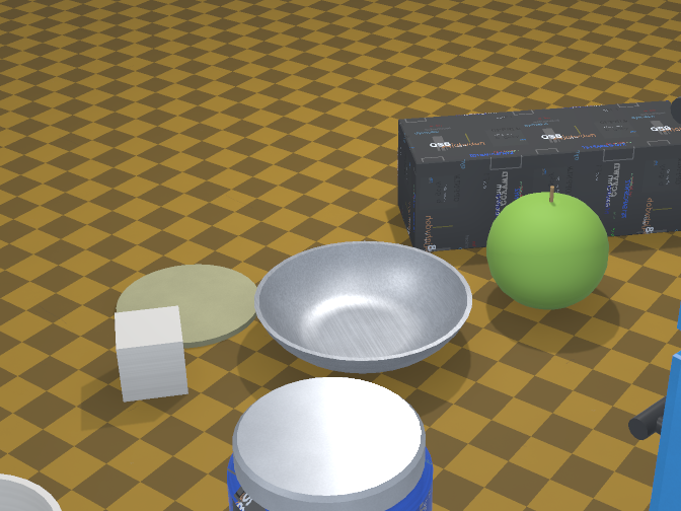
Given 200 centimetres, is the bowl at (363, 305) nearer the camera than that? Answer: yes
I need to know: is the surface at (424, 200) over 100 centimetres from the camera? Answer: no
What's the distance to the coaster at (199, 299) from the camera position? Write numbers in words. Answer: seventy-nine centimetres
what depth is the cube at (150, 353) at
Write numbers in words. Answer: sixty-nine centimetres
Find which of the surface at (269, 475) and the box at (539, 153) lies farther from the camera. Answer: the box at (539, 153)
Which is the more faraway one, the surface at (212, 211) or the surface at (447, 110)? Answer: the surface at (447, 110)
